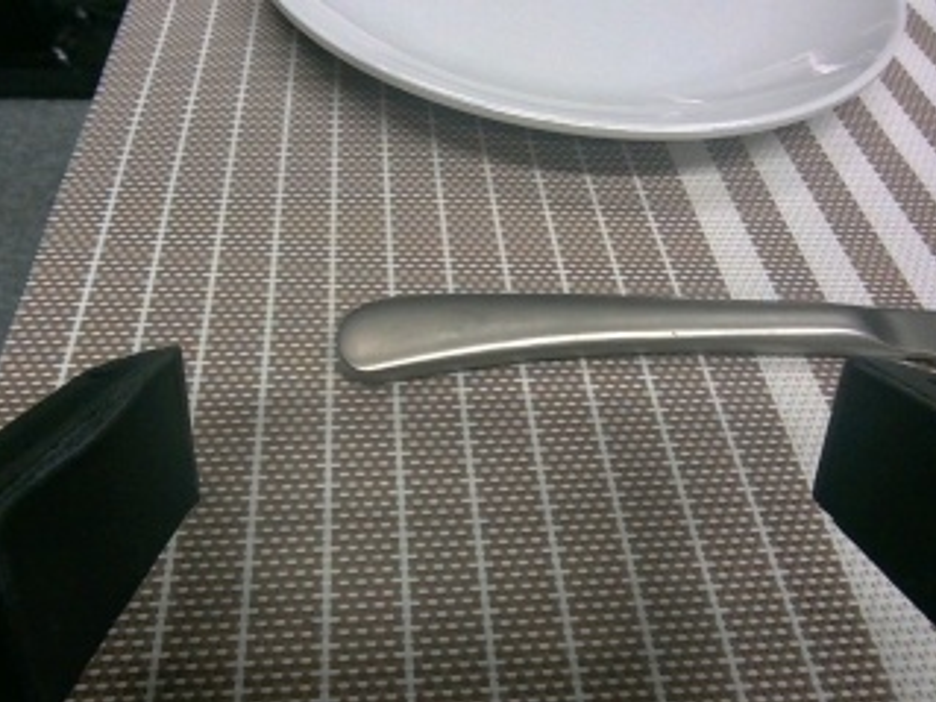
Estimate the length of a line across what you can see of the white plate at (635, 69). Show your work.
Physical size ≈ 13.3 cm
Edges: (368, 70), (878, 70)
Apparent size = 878 − 368 = 510 px
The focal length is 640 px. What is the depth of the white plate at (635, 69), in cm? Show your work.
Distance from the camera = focal length × physical size / apparent size = 640 × 13.3 / 510 = 16.7 cm
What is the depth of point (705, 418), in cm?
12.6
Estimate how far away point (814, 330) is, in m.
0.138
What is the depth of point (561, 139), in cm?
17.1
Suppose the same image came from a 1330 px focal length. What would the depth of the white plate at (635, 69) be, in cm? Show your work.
Distance from the camera = focal length × physical size / apparent size = 1330 × 13.3 / 510 = 34.7 cm
